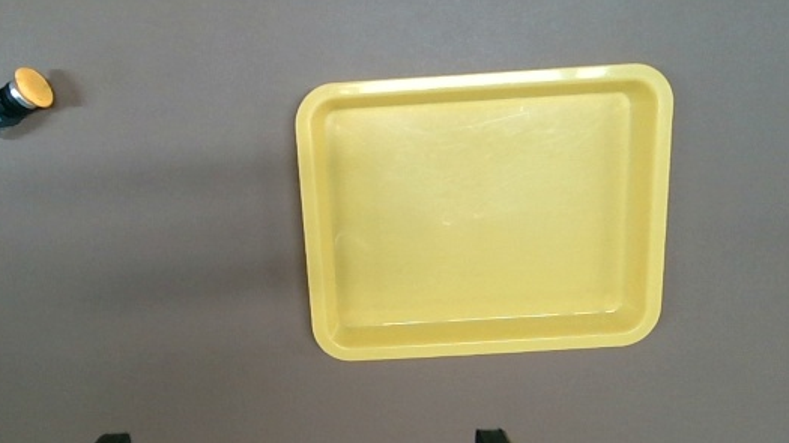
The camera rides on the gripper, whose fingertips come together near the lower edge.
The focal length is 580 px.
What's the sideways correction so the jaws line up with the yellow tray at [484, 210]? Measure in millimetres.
Something like 150 mm to the right.
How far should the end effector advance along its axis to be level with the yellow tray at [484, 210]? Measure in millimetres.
About 399 mm, forward only.
